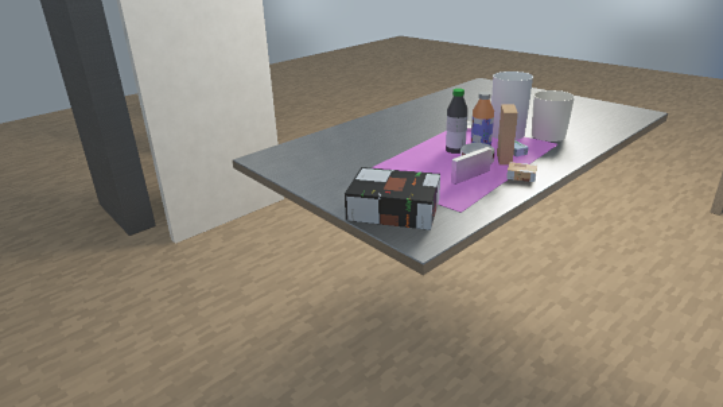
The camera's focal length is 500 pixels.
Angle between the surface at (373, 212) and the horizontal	90 deg
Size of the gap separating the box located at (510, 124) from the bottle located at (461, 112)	8.2 cm
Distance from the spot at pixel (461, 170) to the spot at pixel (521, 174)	14.2 cm
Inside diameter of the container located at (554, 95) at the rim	10.1 cm
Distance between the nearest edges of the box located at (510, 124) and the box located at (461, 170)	4.6 cm
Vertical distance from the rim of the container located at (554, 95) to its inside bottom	11.3 cm
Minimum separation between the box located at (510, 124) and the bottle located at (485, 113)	3.0 cm
